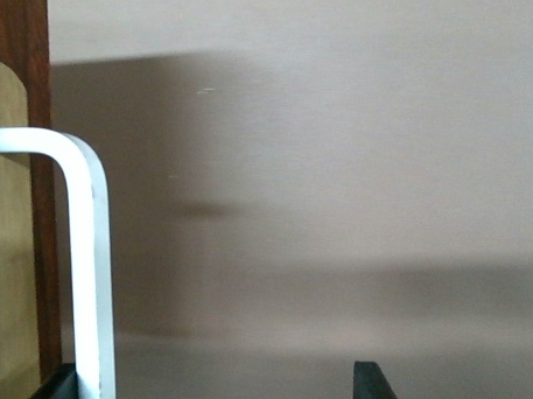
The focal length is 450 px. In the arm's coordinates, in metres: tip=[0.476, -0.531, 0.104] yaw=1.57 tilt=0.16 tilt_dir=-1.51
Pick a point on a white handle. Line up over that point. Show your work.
White handle: pixel (93, 291)
Spot straight below the gripper: (263, 286)
Gap right in the image ≈ -0.030 m
Gap up in the image ≈ 0.040 m
Image right, in the arm's axes = (cos(yaw), sin(yaw)) = (cos(1.57), sin(1.57)) = (0.001, 1.000)
Image up, in the arm's axes = (-sin(yaw), cos(yaw)) = (-1.000, 0.001)
Move = gap right * image right + gap up * image up = -0.030 * (0.001, 1.000) + 0.040 * (-1.000, 0.001) = (-0.040, -0.030) m
Goal = tip + move = (0.476, -0.531) + (-0.040, -0.030) = (0.436, -0.561) m
Length of the move = sqrt((-0.040)^2 + (-0.030)^2) = 0.050 m
Lined up already (within 0.02 m)? 0.050 >= 0.02, so no
